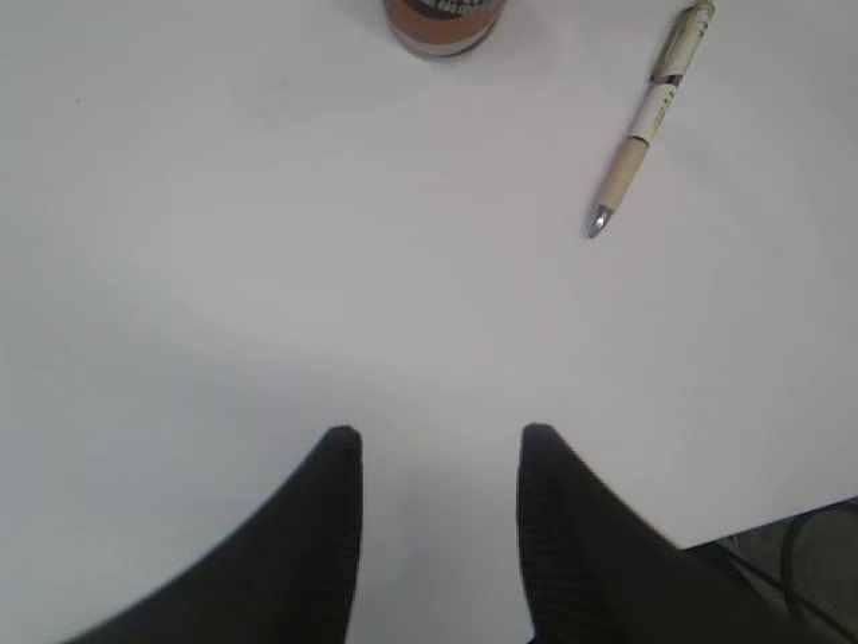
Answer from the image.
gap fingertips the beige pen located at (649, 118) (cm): 27
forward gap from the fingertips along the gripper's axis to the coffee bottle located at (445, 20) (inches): 8
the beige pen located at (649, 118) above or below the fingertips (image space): above
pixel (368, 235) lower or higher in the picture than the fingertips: higher
